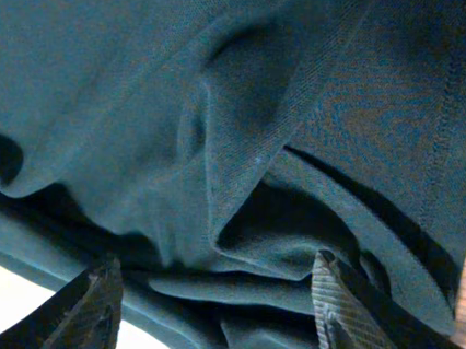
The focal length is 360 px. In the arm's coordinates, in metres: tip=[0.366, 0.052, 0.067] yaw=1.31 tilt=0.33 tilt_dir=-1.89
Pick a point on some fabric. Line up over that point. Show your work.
Fabric: at (213, 115)
Where the gripper would land: (270, 163)
Gap right in the picture ≈ -0.021 m
Gap up in the picture ≈ 0.027 m
Picture right, in the arm's axes = (cos(yaw), sin(yaw)) = (cos(1.31), sin(1.31)) = (0.258, 0.966)
Picture up, in the arm's axes = (-sin(yaw), cos(yaw)) = (-0.966, 0.258)
Move = gap right × picture right + gap up × picture up = -0.021 × (0.258, 0.966) + 0.027 × (-0.966, 0.258) = (-0.032, -0.013) m
Target = tip + move = (0.366, 0.052) + (-0.032, -0.013) = (0.334, 0.039) m
Distance to move = √((-0.032)² + (-0.013)²) = 0.035 m
Lined up before moving (within 0.02 m)? 0.035 ≥ 0.02, so no
